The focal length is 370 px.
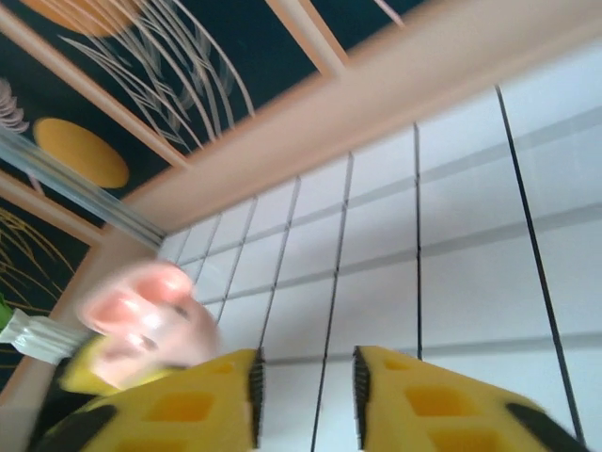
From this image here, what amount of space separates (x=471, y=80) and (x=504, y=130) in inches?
4.20

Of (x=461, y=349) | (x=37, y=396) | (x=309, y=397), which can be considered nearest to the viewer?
(x=461, y=349)

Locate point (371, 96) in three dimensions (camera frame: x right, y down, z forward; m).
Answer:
(0.096, -0.181, 0.504)

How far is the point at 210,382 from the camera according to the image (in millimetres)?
72

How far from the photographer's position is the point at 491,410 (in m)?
0.06

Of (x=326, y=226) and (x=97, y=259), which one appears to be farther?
(x=97, y=259)

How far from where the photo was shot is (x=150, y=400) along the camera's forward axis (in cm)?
6.5

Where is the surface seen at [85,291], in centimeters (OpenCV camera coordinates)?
(-43.9, 12.5, 75.0)

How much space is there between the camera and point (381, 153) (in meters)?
0.50

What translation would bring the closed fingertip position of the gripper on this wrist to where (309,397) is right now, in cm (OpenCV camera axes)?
(0.7, 12.7, 26.4)

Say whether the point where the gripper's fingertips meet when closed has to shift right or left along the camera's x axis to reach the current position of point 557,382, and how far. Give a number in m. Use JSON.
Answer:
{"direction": "right", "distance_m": 0.166}

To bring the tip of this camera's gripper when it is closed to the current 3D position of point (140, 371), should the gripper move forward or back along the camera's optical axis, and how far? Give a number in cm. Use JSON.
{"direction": "forward", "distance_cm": 4.9}

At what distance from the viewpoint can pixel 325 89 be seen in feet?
1.67

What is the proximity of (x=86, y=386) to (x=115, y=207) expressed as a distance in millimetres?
748

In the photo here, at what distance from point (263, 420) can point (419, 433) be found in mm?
366

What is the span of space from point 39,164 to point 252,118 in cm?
47.7

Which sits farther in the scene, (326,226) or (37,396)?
(37,396)

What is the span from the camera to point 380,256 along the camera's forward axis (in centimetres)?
39.9

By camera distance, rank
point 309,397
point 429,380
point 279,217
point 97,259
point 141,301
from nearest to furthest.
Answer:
1. point 429,380
2. point 141,301
3. point 309,397
4. point 279,217
5. point 97,259

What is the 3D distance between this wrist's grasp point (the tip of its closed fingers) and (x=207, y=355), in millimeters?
70

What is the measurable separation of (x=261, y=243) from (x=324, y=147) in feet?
0.60

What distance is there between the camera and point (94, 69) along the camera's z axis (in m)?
0.55

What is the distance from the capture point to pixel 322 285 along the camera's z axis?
43.2 cm

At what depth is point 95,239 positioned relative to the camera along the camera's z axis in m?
0.80

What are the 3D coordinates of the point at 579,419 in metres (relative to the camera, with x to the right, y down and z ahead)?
(0.170, 0.115, 0.224)

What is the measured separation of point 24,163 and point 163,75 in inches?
15.55
